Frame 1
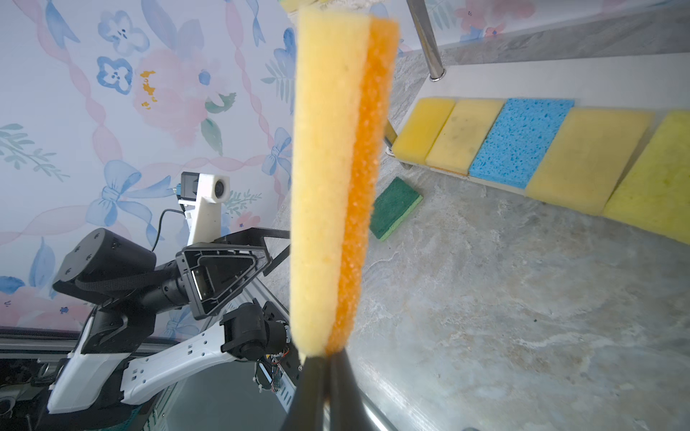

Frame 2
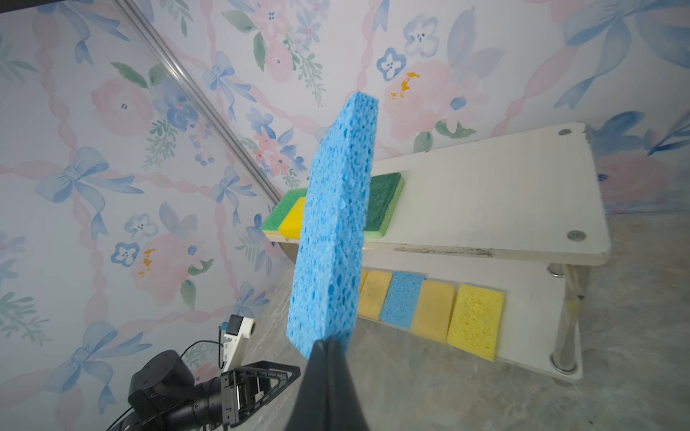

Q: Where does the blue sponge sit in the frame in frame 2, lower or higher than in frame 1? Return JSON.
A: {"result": "lower"}
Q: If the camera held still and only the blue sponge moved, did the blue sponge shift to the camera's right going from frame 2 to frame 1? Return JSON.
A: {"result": "yes"}
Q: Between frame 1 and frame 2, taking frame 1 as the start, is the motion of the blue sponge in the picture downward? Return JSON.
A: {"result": "yes"}
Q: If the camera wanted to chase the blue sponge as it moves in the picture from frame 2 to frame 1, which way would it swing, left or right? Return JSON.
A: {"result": "right"}
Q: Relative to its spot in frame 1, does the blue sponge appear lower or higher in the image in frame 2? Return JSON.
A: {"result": "lower"}
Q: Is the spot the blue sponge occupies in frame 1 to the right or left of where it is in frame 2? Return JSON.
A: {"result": "right"}
